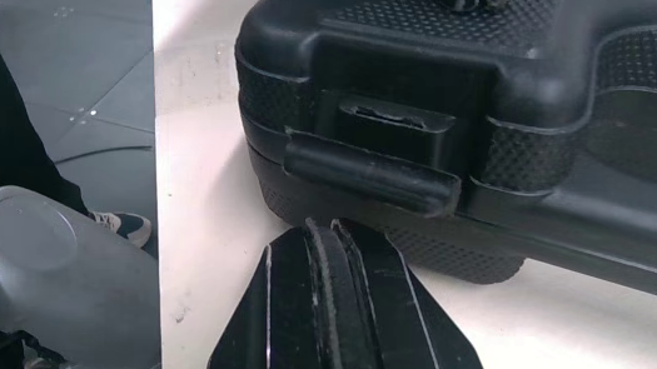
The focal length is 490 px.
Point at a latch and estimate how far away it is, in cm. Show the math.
Pixel: (377, 166)
Opposite edges: (288, 130), (459, 171)
Apparent size = √((459 - 288)² + (171 - 130)²) = 176 px
Actual size ≈ 3.3 cm
Depth = focal length × actual size / apparent size = 490 × 3.3 / 176 = 9.2 cm
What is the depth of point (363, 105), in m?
0.085
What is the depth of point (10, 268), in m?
0.273
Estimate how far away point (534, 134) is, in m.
0.071
